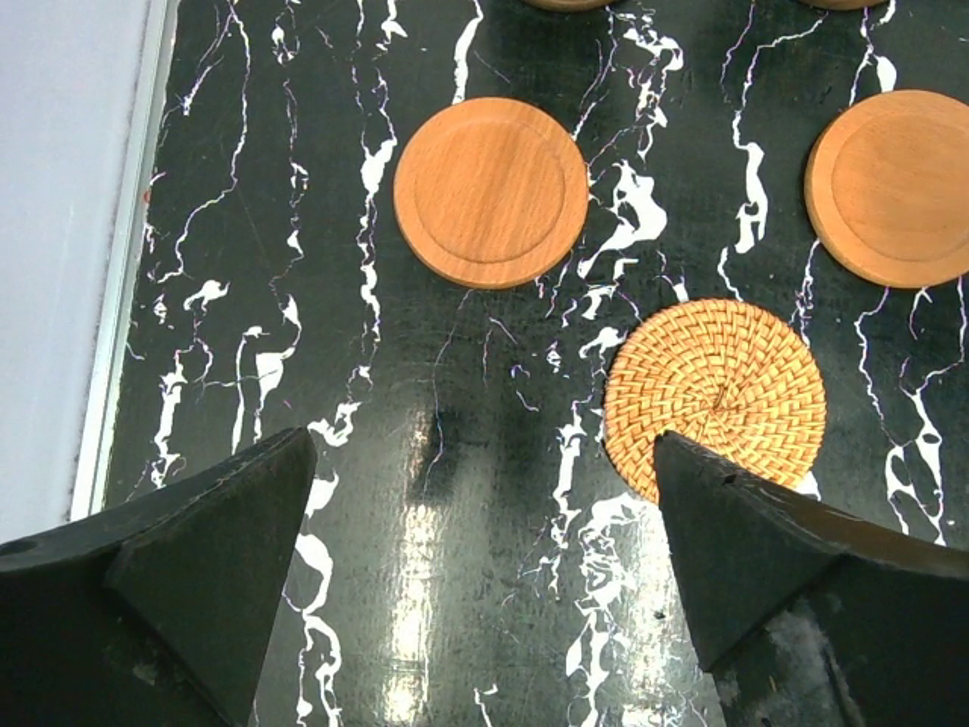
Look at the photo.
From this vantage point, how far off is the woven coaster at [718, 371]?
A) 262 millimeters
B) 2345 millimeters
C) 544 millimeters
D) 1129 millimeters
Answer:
A)
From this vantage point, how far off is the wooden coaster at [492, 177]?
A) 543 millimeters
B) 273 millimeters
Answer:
B)
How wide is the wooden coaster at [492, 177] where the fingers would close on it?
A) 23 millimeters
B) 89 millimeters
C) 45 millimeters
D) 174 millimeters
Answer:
B)
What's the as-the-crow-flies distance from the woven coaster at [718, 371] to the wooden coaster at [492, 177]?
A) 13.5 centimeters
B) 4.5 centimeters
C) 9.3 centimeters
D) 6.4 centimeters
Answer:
A)
